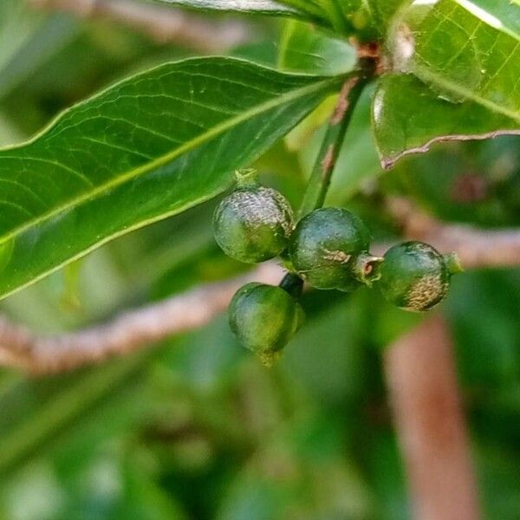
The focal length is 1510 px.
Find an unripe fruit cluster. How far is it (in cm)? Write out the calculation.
Position in the image: (314, 263)
Edges: (224, 250), (458, 271)
Size in pixels = √((458 − 224)² + (271 − 250)²) = 235 px
True size ≈ 1.8 cm
Distance = focal length × true size ÷ size in pixels = 1510 × 1.8 ÷ 235 = 11.6 cm
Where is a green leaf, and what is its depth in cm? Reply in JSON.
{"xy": [314, 50], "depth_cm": 14.2}
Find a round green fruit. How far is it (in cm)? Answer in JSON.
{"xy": [333, 250], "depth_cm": 11.6}
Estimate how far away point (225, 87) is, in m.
0.128
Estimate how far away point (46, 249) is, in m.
0.126
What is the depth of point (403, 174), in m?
0.182
